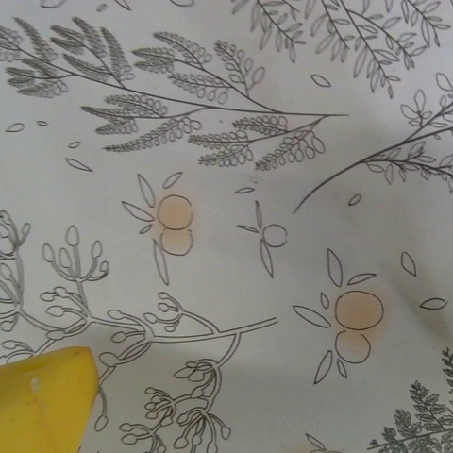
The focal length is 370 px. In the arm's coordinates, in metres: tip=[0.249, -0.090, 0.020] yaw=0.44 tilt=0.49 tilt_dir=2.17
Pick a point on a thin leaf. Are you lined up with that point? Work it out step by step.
Thin leaf: at (307, 313)
Going straight down, the gripper lands at: (280, 351)
Offset right in the picture ≈ 0.007 m
Offset up in the picture ≈ 0.011 m
Picture right, in the arm's axes = (cos(yaw), sin(yaw)) = (cos(0.44), sin(0.44)) = (0.905, 0.426)
Picture up, in the arm's axes = (-sin(yaw), cos(yaw)) = (-0.426, 0.905)
Move = offset right * picture right + offset up * picture up = 0.007 * (0.905, 0.426) + 0.011 * (-0.426, 0.905) = (0.002, 0.013) m
Goal = tip + move = (0.249, -0.090) + (0.002, 0.013) = (0.251, -0.077) m
Length of the move = sqrt(0.002^2 + 0.013^2) = 0.013 m
Lined up (within 0.02 m)? 0.013 < 0.02, so yes
